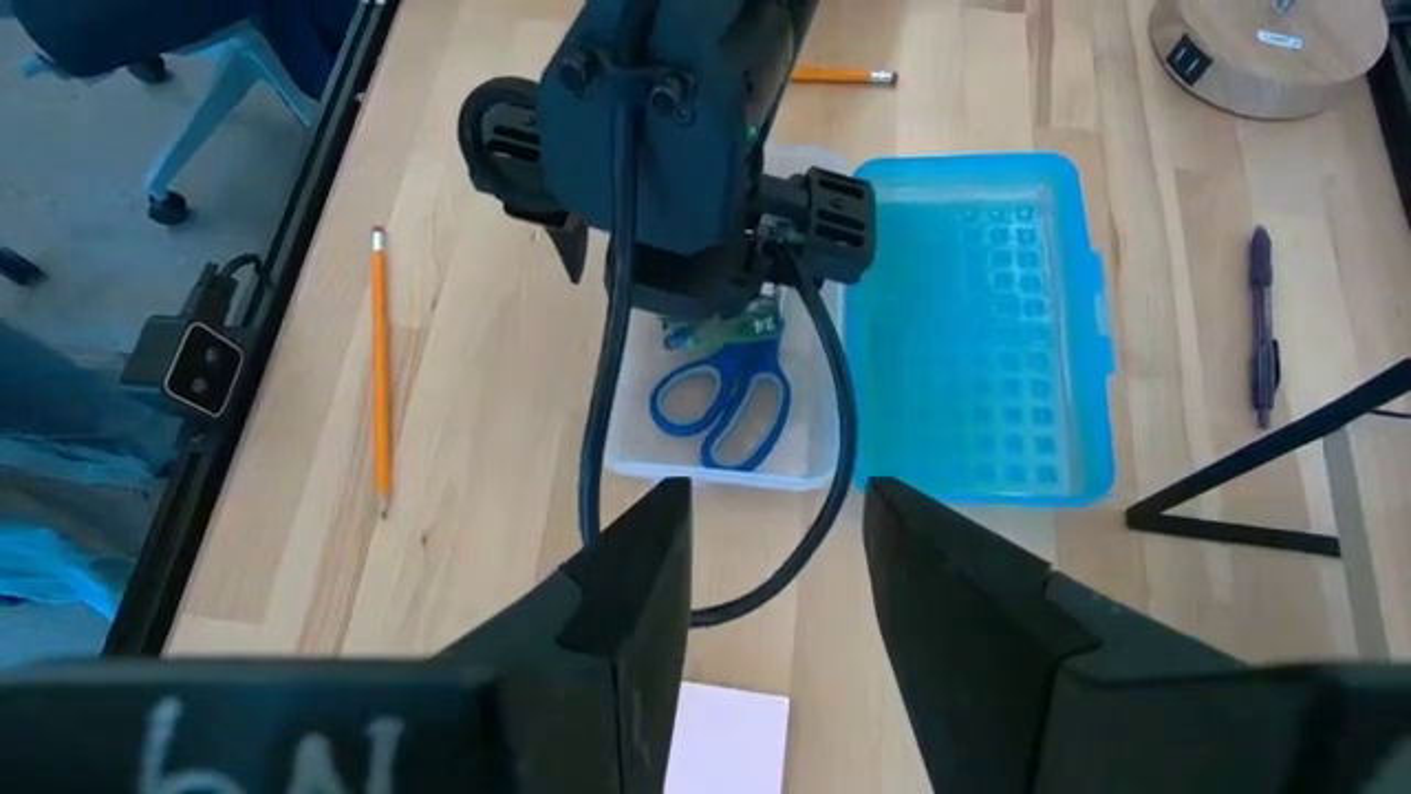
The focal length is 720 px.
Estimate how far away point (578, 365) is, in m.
0.435
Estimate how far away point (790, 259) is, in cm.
32.2
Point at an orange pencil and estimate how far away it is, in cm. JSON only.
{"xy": [380, 234], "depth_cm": 46.7}
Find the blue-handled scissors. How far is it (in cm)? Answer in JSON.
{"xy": [741, 365], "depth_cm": 42.4}
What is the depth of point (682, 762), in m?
0.354
